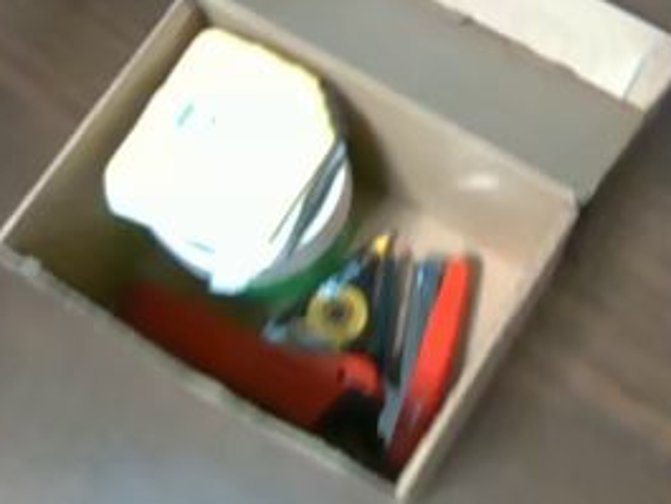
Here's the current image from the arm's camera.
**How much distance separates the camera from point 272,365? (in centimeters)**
Approximately 38.3 centimeters

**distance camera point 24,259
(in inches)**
Approximately 14.2 inches

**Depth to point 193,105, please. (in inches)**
Approximately 13.9 inches

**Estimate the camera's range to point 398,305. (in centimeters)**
Approximately 40.3 centimeters

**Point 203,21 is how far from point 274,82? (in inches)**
Approximately 2.0 inches

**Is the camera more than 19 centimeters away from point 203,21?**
Yes

